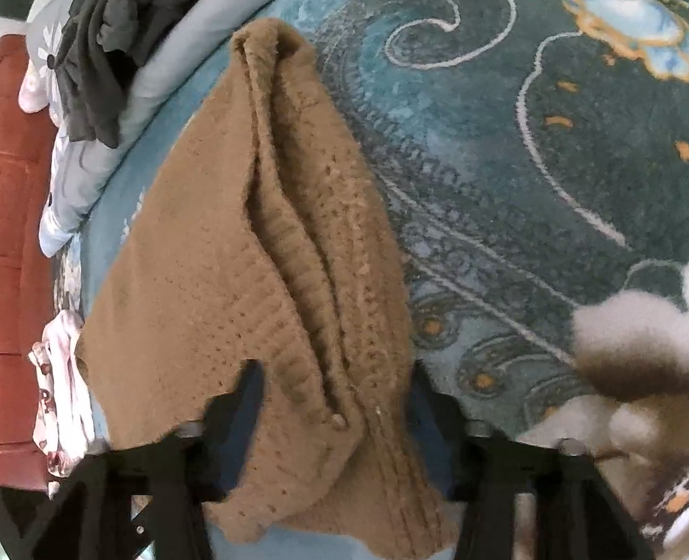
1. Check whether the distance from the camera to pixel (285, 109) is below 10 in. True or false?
True.
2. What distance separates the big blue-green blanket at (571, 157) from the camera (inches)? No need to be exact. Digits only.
4
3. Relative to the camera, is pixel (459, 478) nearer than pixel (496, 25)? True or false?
True.
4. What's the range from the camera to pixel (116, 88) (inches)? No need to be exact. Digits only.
9
